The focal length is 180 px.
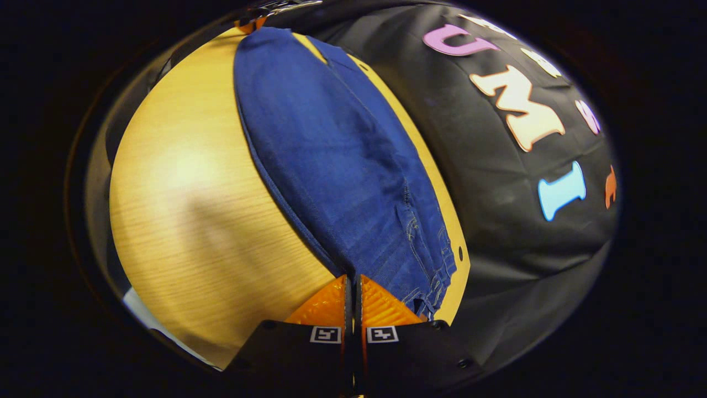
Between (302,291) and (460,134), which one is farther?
(460,134)

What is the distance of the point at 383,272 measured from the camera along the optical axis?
180 millimetres

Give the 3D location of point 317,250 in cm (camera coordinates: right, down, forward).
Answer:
(-3.0, 4.3, 13.6)

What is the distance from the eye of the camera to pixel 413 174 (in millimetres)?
312

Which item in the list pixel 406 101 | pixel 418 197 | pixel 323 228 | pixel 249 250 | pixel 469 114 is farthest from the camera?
pixel 406 101

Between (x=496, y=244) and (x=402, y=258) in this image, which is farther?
(x=496, y=244)

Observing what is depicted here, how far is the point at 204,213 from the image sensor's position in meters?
0.083

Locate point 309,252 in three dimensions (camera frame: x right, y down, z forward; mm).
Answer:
(-36, 44, 133)

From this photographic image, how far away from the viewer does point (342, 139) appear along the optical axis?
20.2 centimetres

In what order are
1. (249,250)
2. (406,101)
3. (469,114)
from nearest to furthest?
(249,250) → (469,114) → (406,101)

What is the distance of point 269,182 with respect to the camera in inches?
4.89

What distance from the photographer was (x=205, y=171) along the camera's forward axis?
0.090 metres

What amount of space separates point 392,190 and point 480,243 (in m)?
0.563

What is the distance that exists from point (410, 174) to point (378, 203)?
12.5 centimetres

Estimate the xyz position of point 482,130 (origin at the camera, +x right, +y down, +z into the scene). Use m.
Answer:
(0.413, -0.267, 0.411)

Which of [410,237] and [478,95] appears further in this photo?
[478,95]

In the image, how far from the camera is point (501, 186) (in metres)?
0.423

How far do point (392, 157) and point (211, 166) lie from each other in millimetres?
232

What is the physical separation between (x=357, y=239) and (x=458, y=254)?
0.449 m

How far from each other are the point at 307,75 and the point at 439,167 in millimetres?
541

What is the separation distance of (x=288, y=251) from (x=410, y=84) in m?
0.730

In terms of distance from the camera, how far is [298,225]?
13.1 cm

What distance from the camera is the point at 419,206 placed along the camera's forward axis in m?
0.298
